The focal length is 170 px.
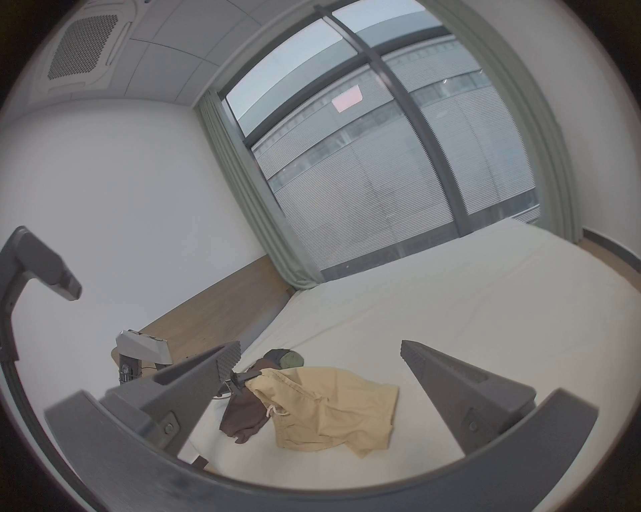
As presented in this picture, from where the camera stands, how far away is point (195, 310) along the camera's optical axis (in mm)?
926

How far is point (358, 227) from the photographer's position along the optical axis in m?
1.43

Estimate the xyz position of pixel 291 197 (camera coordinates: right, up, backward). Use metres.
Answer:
(-0.252, 0.550, -1.541)

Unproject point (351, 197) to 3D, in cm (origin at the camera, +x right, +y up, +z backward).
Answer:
(26.2, 49.1, -136.6)

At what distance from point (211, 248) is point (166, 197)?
1.782 feet

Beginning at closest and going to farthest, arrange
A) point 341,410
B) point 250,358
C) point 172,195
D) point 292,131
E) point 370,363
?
point 341,410, point 370,363, point 250,358, point 172,195, point 292,131

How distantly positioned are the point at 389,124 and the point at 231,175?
4.752 ft

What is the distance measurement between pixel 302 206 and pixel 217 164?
102.8 cm

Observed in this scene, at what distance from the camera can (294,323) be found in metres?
1.09

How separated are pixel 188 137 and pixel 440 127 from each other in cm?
221.5

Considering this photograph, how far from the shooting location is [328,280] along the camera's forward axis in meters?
1.68

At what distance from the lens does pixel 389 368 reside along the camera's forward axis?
1.589 ft

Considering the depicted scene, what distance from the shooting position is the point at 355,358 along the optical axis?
23.57 inches

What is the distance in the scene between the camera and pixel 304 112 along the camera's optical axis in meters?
1.24

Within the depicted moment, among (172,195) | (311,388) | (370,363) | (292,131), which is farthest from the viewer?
(292,131)

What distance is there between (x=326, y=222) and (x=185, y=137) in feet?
5.48

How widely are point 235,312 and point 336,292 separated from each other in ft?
2.45

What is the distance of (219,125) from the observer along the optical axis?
1359mm

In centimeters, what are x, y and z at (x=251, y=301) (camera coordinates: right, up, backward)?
(-52.9, -34.6, -127.9)

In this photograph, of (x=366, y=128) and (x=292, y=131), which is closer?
(x=366, y=128)

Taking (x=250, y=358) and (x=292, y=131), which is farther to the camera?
(x=292, y=131)

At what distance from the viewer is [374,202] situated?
4.331 ft
